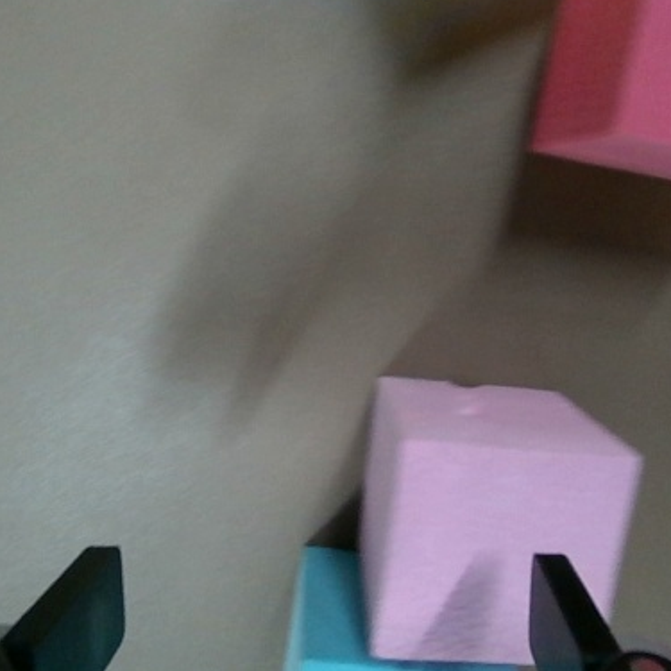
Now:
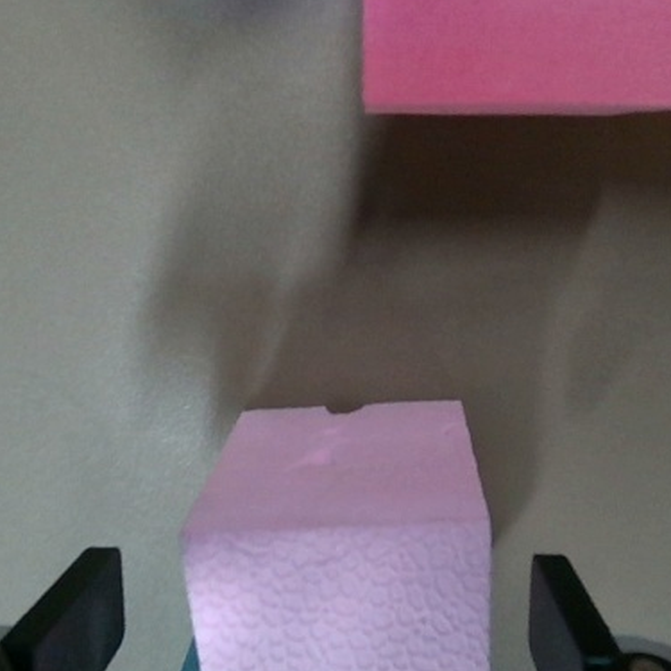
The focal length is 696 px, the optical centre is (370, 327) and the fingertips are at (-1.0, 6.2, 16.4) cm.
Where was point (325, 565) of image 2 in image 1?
[511, 476]
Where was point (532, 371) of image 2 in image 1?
[612, 377]
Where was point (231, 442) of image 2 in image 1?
[389, 393]
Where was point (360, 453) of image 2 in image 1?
[504, 411]
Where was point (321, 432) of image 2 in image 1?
[460, 396]
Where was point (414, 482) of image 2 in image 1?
[563, 431]
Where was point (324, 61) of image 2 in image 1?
[501, 113]
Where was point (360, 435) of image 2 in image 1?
[494, 402]
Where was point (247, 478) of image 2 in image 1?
[427, 415]
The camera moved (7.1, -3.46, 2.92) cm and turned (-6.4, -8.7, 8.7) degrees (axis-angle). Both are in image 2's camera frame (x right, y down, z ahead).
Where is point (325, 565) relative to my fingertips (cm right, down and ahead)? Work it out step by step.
Match in image 1: (511, 476)
Lens distortion: small
Without the rotation = (511, 476) rotated by (6.4, 8.7, -8.7) degrees = (638, 370)
Parallax in x = 638 - 325 = 313 px
Pixels from centre = 638 - 370 = 268 px
Depth = (focal length × move right - pixels from centre × move ahead) / parallax = (696 × 7.1 - 268 × 2.92) / 313 = (4941.6 - 782.56) / 313 = 4159.04 / 313 = 13.3 cm
Right of the camera = (x - centre x) × depth / focal length = (325 - 370) × 13.3 / 696 = -0.9 cm
Down from the camera = (y - centre y) × depth / focal length = (565 - 327) × 13.3 / 696 = 4.5 cm
Offset = (right, down, depth) - fingertips = (-0.9, 4.5, 13.3) - (-1.0, 6.2, 16.4) = (0.1, -1.7, -3.1) cm
Would closing now pinch that exact spot? no
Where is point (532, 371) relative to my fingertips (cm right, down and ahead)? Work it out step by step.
Match in image 1: (612, 377)
Lens distortion: small
Without the rotation = (612, 377) rotated by (6.4, 8.7, -8.7) degrees = (737, 252)
Parallax in x = 737 - 532 = 205 px
Pixels from centre = 737 - 370 = 367 px
Depth = (focal length × move right - pixels from centre × move ahead) / parallax = (696 × 7.1 - 367 × 2.92) / 205 = (4941.6 - 1071.64) / 205 = 3869.96 / 205 = 18.9 cm
Right of the camera = (x - centre x) × depth / focal length = (532 - 370) × 18.9 / 696 = 4.4 cm
Down from the camera = (y - centre y) × depth / focal length = (371 - 327) × 18.9 / 696 = 1.2 cm
Offset = (right, down, depth) - fingertips = (4.4, 1.2, 18.9) - (-1.0, 6.2, 16.4) = (5.4, -5.0, 2.5) cm
Would closing now pinch that exact spot? no
